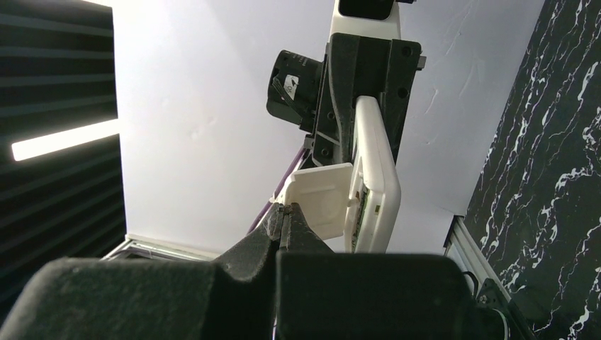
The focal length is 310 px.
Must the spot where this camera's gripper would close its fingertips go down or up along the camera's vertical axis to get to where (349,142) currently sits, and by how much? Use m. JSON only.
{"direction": "up", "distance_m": 0.037}

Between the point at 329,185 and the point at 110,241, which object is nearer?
the point at 329,185

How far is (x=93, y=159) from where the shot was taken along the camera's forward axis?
2.419m

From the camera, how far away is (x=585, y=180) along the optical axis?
1.304 ft

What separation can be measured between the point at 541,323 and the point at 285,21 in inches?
27.93

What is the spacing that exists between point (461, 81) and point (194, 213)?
77.0 cm

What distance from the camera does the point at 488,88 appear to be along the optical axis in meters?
0.652

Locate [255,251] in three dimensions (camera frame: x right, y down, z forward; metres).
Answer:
(-0.013, 0.022, 0.085)

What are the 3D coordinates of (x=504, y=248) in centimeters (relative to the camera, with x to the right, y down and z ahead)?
(36.5, 13.6, 54.6)

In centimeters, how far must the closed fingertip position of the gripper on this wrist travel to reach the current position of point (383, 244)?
4.8

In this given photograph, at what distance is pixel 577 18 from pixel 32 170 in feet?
8.583

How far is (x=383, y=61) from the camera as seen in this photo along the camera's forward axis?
233 millimetres

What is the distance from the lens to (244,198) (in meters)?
0.848

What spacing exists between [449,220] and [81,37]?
2.512 meters

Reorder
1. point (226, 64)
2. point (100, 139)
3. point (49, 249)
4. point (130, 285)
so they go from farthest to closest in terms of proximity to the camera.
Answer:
point (100, 139) > point (49, 249) > point (226, 64) > point (130, 285)

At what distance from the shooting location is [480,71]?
645mm

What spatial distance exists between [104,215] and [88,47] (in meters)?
1.342

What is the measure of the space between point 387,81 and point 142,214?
3.048ft

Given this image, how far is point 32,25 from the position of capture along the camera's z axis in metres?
1.757

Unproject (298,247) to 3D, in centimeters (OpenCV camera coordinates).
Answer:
(-0.1, 2.1, 8.8)

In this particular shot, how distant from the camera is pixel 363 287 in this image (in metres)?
0.032

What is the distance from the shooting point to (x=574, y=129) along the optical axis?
0.436 metres

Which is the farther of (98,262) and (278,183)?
(278,183)

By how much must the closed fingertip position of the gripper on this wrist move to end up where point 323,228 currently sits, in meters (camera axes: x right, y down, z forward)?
(0.019, 0.010, 0.007)

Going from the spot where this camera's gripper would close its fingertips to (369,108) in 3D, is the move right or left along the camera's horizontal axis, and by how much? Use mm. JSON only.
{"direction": "right", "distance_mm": 53}

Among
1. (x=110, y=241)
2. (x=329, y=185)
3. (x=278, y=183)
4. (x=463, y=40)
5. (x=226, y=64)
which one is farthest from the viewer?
(x=110, y=241)

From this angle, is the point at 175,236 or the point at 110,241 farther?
the point at 110,241
